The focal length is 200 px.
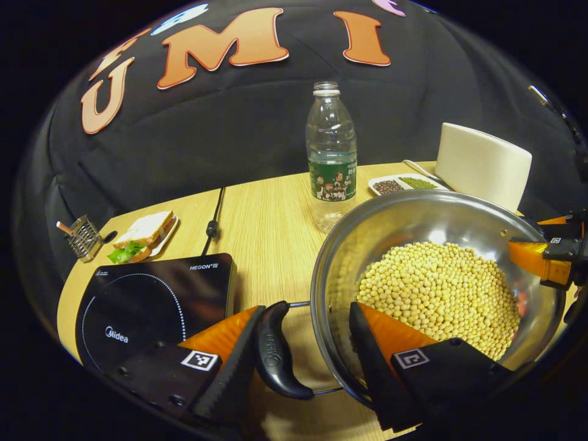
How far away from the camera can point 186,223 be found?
377 millimetres

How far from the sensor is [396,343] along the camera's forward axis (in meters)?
0.073

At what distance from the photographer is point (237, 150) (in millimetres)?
493

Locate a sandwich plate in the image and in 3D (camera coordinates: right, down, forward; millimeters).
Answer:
[143, 236], at (-271, 31, 274)

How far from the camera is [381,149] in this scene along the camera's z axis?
0.522 m

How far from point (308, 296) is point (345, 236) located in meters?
0.098

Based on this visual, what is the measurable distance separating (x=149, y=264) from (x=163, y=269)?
0.034 meters

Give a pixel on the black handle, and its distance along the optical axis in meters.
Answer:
[279, 356], 0.082 meters

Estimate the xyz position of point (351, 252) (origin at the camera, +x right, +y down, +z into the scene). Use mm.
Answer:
(53, 33, 174)

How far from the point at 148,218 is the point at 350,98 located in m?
0.591

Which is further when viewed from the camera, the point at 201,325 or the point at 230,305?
the point at 230,305

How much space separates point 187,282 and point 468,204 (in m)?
0.346

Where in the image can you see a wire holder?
(82, 236)

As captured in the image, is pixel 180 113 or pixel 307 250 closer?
pixel 307 250

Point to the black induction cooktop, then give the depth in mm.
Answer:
(156, 300), 150 mm

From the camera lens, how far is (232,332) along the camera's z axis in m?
0.097

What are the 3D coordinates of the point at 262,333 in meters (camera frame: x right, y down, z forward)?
(-0.020, 0.078, 0.100)

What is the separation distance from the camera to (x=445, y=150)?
311 mm

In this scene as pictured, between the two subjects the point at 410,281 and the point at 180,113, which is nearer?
the point at 410,281

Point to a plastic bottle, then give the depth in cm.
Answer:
(331,153), 21.4 cm

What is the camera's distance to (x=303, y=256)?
26.3 centimetres

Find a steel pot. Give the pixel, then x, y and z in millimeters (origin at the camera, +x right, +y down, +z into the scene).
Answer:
(400, 227), at (126, 9, 206)

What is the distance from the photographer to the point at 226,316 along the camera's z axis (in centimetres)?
13.9
